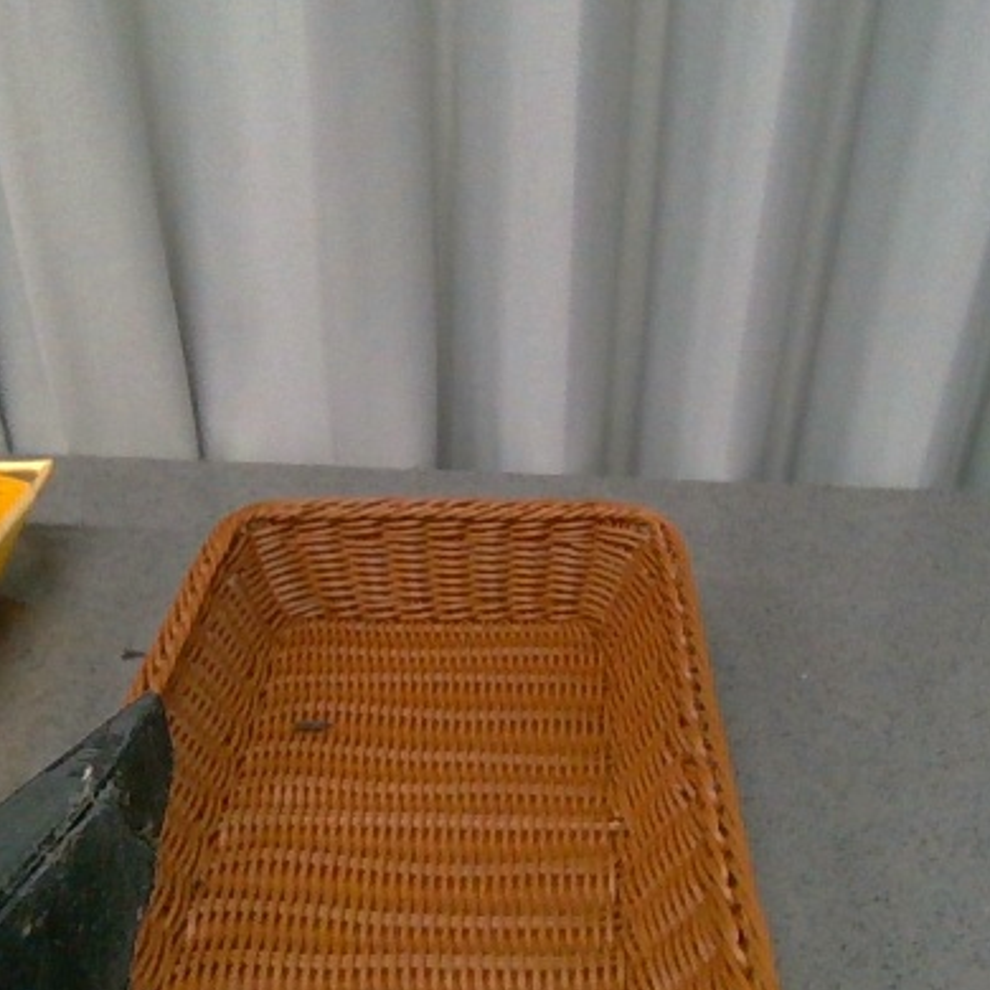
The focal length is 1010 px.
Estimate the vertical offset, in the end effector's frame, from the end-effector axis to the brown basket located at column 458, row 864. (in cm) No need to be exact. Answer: In gripper coordinates, the vertical correction needed to align with the brown basket located at column 458, row 864 is 27 centimetres down.
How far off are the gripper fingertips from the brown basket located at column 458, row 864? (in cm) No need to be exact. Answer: The fingertips are 34 centimetres from the brown basket located at column 458, row 864.
